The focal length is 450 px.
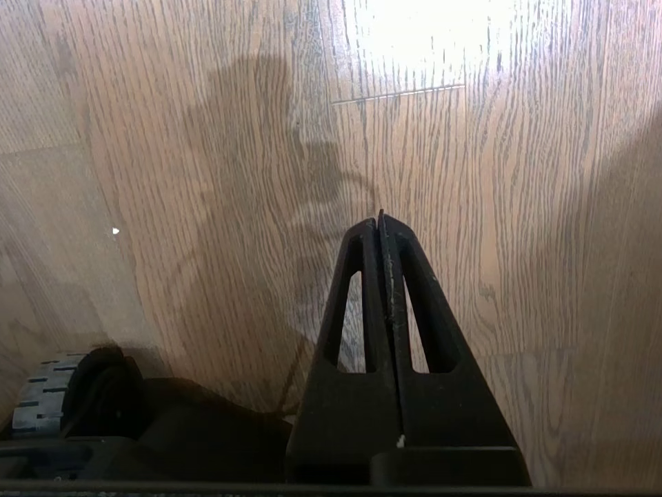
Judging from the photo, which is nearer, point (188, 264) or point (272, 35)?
point (272, 35)

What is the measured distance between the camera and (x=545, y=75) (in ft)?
1.335

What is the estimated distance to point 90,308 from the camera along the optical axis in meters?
0.523

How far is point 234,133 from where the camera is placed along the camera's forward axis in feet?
1.434

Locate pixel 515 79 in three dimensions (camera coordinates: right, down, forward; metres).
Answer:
(0.172, -0.158, 0.410)

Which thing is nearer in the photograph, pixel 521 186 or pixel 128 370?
pixel 521 186

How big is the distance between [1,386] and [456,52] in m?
0.667

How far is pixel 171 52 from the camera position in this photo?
41.0 centimetres

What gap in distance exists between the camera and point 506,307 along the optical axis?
1.638ft

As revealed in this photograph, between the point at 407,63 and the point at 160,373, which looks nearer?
the point at 407,63

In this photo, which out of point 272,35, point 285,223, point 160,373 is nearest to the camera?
point 272,35

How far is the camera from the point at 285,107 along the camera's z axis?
0.426 m

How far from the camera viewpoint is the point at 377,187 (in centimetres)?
45.3

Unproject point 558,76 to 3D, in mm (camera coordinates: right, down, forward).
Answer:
(211, -160, 406)

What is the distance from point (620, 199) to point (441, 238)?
179 millimetres

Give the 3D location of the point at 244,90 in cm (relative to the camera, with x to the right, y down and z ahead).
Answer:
(-8.2, -14.9, 42.1)

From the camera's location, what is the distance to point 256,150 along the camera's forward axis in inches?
17.42

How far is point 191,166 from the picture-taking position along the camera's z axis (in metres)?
0.451

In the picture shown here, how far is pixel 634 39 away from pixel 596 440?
0.471 metres

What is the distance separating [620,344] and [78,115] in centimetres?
62.6

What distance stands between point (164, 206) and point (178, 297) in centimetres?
10.8

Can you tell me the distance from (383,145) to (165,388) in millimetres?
398

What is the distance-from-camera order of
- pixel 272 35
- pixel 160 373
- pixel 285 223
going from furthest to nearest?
pixel 160 373, pixel 285 223, pixel 272 35
